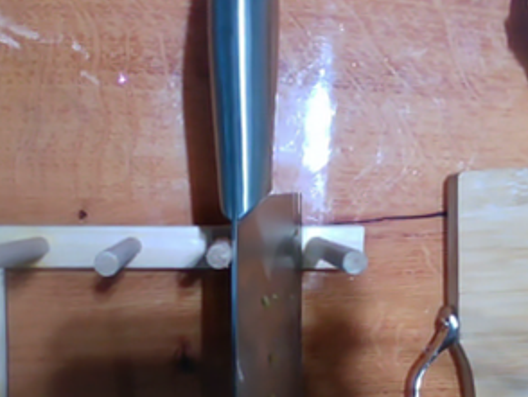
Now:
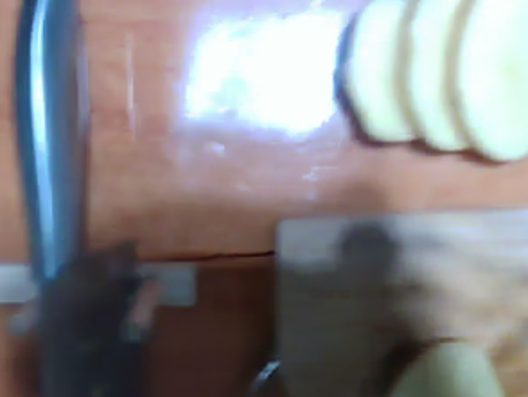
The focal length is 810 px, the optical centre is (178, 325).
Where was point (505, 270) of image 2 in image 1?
out of view
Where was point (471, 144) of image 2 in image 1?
out of view
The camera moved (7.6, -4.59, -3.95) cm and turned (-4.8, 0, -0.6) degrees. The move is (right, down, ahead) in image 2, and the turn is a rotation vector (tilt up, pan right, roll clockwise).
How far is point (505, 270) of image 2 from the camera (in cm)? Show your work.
Same point in image 1: out of view, so can't triangulate
Estimated depth ≈ 39.2 cm
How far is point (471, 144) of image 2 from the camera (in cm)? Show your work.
Same point in image 1: out of view, so can't triangulate
Estimated depth ≈ 37.2 cm
